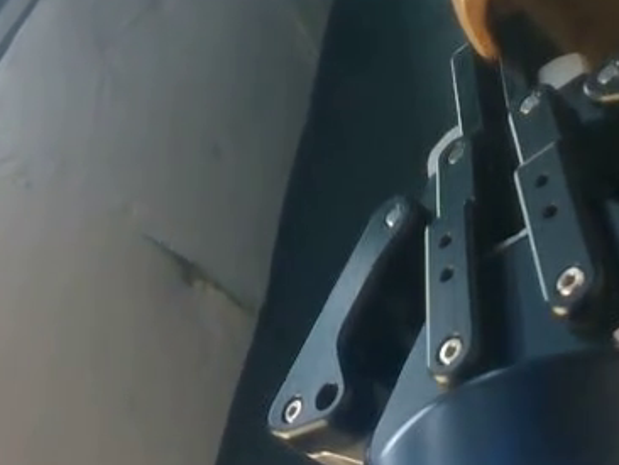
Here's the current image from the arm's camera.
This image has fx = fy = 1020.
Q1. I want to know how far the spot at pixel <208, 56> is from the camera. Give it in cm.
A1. 267.4 centimetres

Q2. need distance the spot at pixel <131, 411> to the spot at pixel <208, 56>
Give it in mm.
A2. 1004 millimetres

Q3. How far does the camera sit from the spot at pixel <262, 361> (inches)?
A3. 92.3 inches

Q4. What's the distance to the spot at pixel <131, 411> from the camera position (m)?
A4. 2.089 metres

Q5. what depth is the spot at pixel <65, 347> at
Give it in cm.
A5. 203.3 centimetres

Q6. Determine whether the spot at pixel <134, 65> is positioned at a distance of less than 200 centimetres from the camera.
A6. nope

